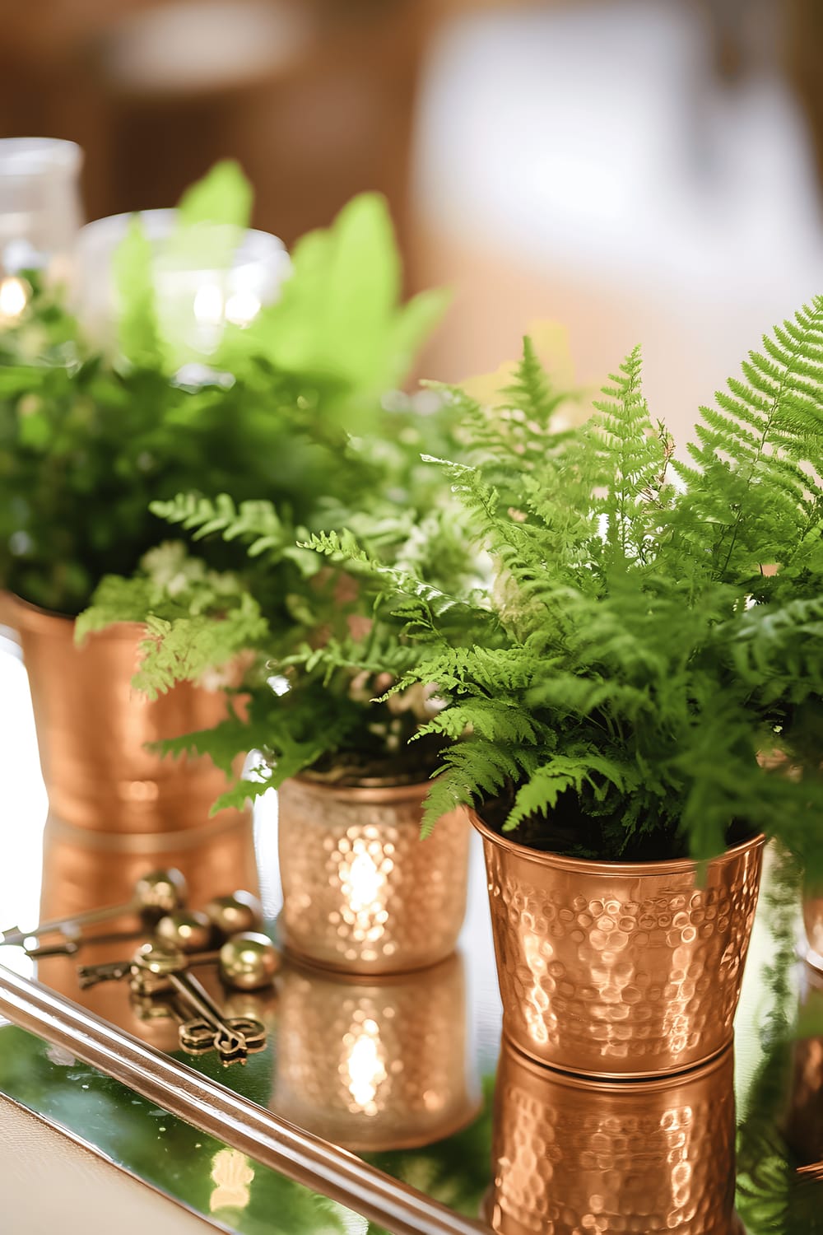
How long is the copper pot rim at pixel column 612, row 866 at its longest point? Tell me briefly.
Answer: I'd say 9.8 centimetres.
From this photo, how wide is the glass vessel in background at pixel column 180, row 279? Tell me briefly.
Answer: Close to 11.1 centimetres.
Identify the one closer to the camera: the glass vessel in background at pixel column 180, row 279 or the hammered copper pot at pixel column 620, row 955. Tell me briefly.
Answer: That would be the hammered copper pot.
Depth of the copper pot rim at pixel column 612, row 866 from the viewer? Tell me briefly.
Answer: Approximately 75.7 centimetres.
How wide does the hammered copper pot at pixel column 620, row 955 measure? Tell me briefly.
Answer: It measures about 9.1 centimetres.
